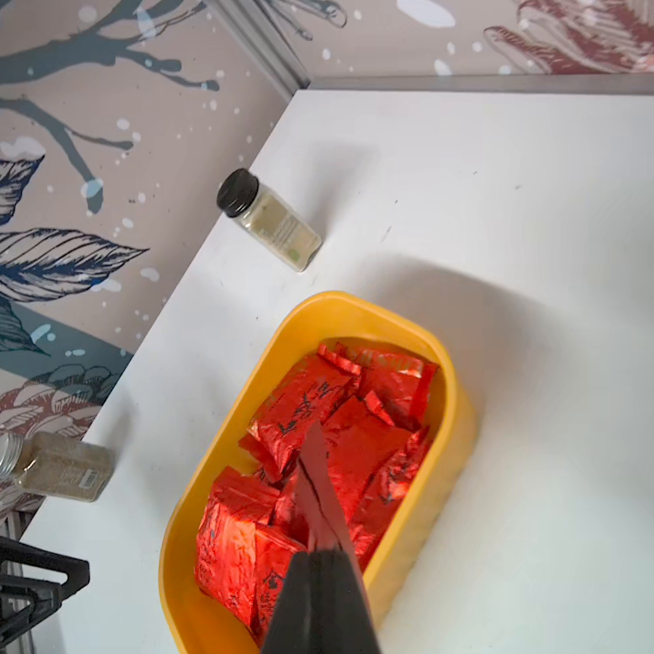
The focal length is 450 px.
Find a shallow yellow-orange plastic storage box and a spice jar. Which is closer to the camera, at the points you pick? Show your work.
Shallow yellow-orange plastic storage box: pixel (217, 649), depth ≈ 29.6 cm
Spice jar: pixel (248, 201), depth ≈ 39.7 cm
Depths: 29.6 < 39.7
Closer to the camera: shallow yellow-orange plastic storage box
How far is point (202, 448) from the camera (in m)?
0.451
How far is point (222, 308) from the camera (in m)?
0.524
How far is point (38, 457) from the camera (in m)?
0.477
